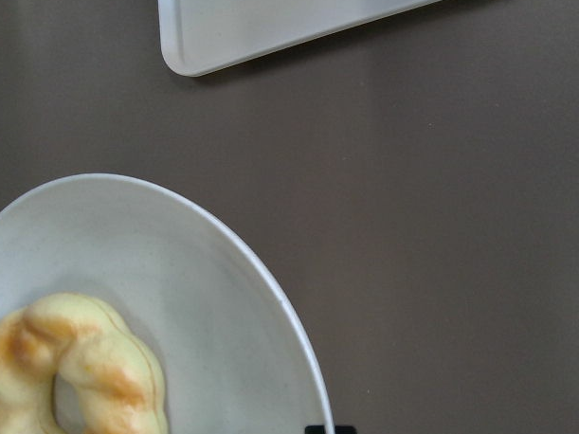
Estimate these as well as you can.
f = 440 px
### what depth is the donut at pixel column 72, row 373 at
18.1cm.

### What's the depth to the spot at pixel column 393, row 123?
30.7cm.

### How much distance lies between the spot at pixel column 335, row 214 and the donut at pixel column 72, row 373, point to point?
19.7cm.

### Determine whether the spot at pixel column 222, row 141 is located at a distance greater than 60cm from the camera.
No.

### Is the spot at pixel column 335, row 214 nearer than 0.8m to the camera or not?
Yes.

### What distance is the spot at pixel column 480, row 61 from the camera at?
28.6cm.

